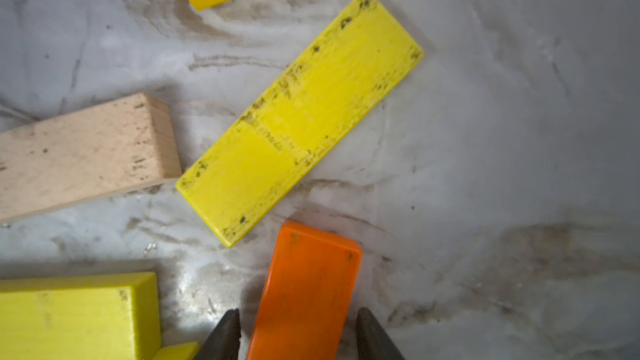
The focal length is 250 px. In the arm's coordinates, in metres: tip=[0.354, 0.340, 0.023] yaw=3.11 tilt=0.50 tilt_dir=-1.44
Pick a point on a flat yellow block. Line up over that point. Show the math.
Flat yellow block: pixel (298, 119)
Where the gripper would land: (300, 323)
Offset right in the image ≈ 0.000 m
Offset up in the image ≈ 0.069 m
Image right, in the arm's axes = (cos(yaw), sin(yaw)) = (cos(3.11), sin(3.11)) = (-1.000, 0.032)
Image up, in the arm's axes = (-sin(yaw), cos(yaw)) = (-0.032, -1.000)
Move = offset right × image right + offset up × image up = 0.000 × (-1.000, 0.032) + 0.069 × (-0.032, -1.000) = (-0.002, -0.069) m
Target = tip + move = (0.354, 0.340) + (-0.002, -0.069) = (0.352, 0.271) m
Length of the move = √((-0.002)² + (-0.069)²) = 0.069 m
Lined up before the move (within 0.02 m)? 0.069 ≥ 0.02, so no
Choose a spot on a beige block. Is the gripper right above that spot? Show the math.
Beige block: pixel (59, 158)
Where the gripper would land: (300, 323)
Offset right in the image ≈ -0.085 m
Offset up in the image ≈ 0.056 m
Image right, in the arm's axes = (cos(yaw), sin(yaw)) = (cos(3.11), sin(3.11)) = (-1.000, 0.032)
Image up, in the arm's axes = (-sin(yaw), cos(yaw)) = (-0.032, -1.000)
Move = offset right × image right + offset up × image up = -0.085 × (-1.000, 0.032) + 0.056 × (-0.032, -1.000) = (0.083, -0.059) m
Target = tip + move = (0.354, 0.340) + (0.083, -0.059) = (0.437, 0.281) m
Length of the move = √(0.083² + (-0.059)²) = 0.102 m
Lined up (within 0.02 m)? 0.102 ≥ 0.02, so no
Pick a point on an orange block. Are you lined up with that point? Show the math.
Orange block: pixel (310, 268)
Where the gripper would land: (300, 323)
Offset right in the image ≈ 0.004 m
Offset up in the image ≈ 0.023 m
Image right, in the arm's axes = (cos(yaw), sin(yaw)) = (cos(3.11), sin(3.11)) = (-1.000, 0.032)
Image up, in the arm's axes = (-sin(yaw), cos(yaw)) = (-0.032, -1.000)
Move = offset right × image right + offset up × image up = 0.004 × (-1.000, 0.032) + 0.023 × (-0.032, -1.000) = (-0.005, -0.023) m
Target = tip + move = (0.354, 0.340) + (-0.005, -0.023) = (0.349, 0.317) m
Length of the move = √((-0.005)² + (-0.023)²) = 0.024 m
Lined up (within 0.02 m)? 0.024 ≥ 0.02, so no
